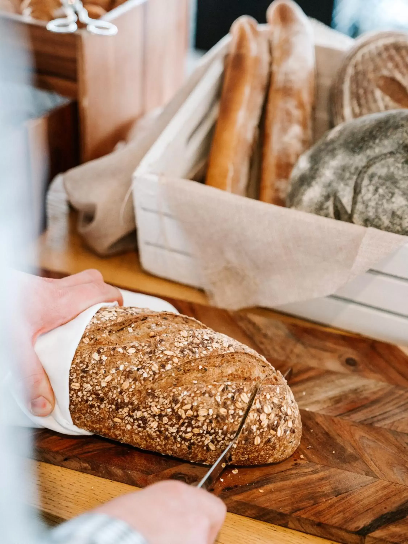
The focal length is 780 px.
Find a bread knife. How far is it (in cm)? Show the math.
Position in the image: (228, 449)
Edges: (204, 488), (290, 368)
Apparent size = √((290 − 204)² + (488 − 368)²) = 148 px
Actual size ≈ 14.0 cm
Depth = focal length × actual size ÷ apparent size = 780 × 14.0 ÷ 148 = 73.8 cm
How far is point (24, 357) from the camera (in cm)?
73.6
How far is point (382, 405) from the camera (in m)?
0.85
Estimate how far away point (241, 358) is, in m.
0.78
